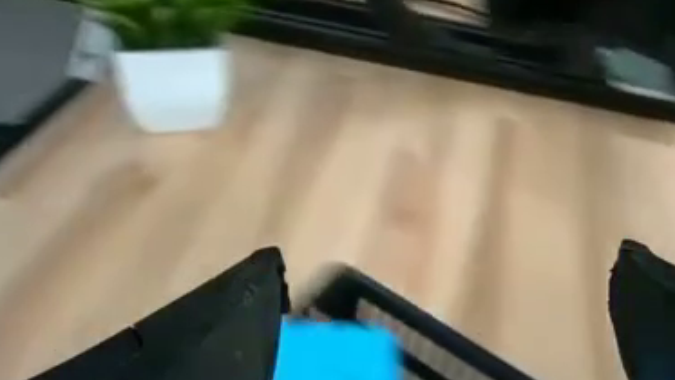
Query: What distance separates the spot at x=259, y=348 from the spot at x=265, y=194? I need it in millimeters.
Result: Approximately 295 millimeters
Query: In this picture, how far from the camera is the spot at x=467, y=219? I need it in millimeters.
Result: Approximately 376 millimeters
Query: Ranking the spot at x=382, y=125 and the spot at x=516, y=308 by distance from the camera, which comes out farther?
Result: The spot at x=382, y=125
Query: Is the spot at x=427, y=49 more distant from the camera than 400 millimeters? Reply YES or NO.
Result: YES
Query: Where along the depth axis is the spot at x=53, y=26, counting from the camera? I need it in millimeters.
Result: Approximately 2254 millimeters
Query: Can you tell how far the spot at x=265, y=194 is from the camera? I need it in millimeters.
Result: Approximately 385 millimeters
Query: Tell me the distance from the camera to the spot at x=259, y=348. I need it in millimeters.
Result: Approximately 93 millimeters
